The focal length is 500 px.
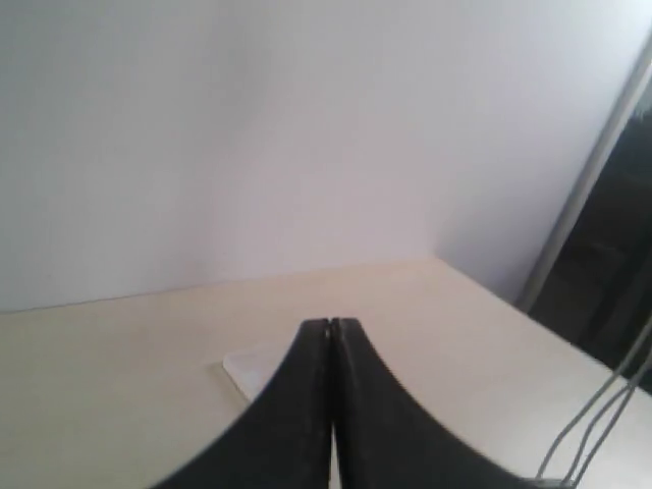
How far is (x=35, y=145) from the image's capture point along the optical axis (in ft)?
1.78

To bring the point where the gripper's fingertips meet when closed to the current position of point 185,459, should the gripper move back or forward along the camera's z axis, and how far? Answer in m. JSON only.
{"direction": "forward", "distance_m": 0.374}

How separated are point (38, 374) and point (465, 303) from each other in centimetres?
70.2

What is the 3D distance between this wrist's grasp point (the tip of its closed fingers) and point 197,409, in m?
0.49

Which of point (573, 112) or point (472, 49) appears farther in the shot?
point (573, 112)

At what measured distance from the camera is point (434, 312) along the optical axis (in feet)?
2.90

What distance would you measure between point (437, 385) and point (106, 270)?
474mm

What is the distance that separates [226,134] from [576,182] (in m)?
1.06

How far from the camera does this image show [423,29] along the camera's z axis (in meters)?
0.78

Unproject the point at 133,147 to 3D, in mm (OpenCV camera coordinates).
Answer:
(-229, -90, 606)

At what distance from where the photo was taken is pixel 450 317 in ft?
2.90

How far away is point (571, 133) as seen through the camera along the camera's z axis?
1.21 m

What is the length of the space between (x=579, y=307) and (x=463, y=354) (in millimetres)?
1980

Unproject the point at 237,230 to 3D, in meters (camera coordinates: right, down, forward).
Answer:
(-0.132, 0.014, 0.762)

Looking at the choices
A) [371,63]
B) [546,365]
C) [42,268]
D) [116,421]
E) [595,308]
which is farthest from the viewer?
[595,308]

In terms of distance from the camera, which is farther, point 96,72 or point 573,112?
point 573,112

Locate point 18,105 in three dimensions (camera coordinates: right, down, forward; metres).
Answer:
(-0.311, -0.119, 0.516)

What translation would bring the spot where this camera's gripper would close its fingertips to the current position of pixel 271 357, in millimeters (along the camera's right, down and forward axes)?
(-72, 147, 544)

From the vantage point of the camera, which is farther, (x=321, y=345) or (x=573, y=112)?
(x=573, y=112)

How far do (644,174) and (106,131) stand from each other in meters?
2.35

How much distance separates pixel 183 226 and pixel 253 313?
0.534ft

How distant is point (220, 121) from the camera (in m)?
0.66

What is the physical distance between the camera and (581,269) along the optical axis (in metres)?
2.56

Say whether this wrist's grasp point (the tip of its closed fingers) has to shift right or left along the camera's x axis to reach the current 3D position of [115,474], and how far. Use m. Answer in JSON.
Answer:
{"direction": "left", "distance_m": 0.192}

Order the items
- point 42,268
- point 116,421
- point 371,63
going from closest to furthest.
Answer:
point 116,421 → point 42,268 → point 371,63

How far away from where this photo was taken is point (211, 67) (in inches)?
24.12

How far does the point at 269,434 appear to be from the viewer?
0.234 feet
